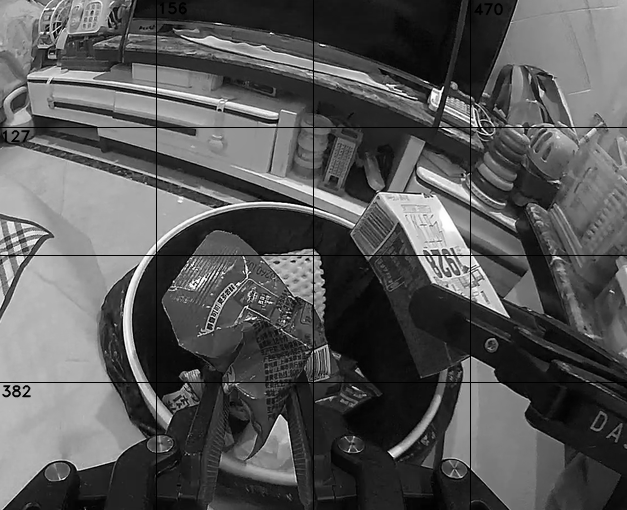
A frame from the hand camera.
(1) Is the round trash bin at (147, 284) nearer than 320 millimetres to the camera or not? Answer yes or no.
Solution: yes
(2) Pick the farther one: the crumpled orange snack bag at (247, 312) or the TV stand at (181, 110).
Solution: TV stand
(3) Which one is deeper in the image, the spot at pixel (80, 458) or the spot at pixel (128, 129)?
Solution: spot at pixel (128, 129)
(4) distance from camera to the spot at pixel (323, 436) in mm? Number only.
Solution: 80
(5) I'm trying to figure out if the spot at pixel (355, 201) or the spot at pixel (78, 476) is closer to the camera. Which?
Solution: spot at pixel (78, 476)
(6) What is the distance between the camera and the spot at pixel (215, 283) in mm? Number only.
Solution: 119
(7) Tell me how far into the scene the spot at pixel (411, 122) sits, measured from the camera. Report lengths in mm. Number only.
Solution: 841
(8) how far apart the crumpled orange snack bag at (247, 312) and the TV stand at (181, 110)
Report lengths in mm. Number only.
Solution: 1021
